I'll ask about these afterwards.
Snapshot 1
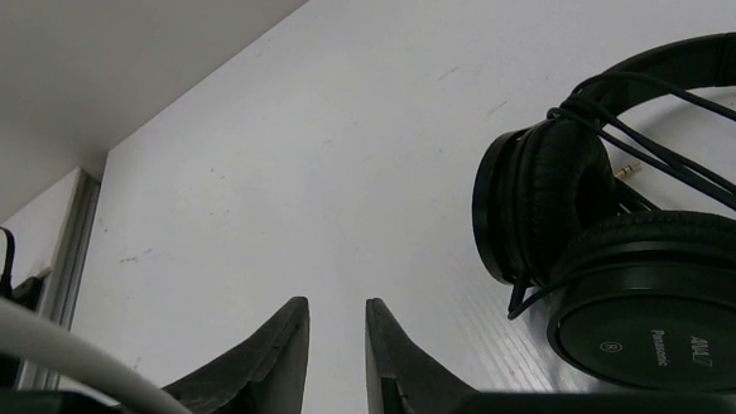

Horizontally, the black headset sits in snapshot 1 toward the right.
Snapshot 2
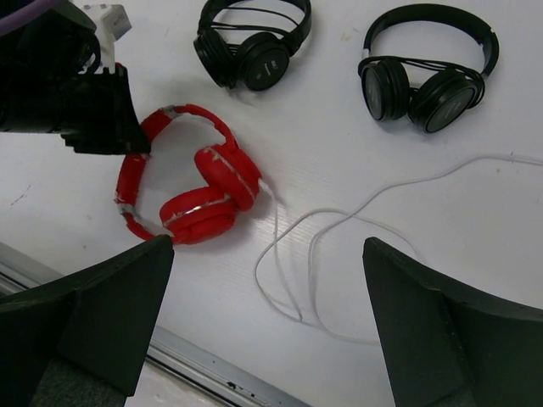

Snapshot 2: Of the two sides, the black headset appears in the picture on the right.
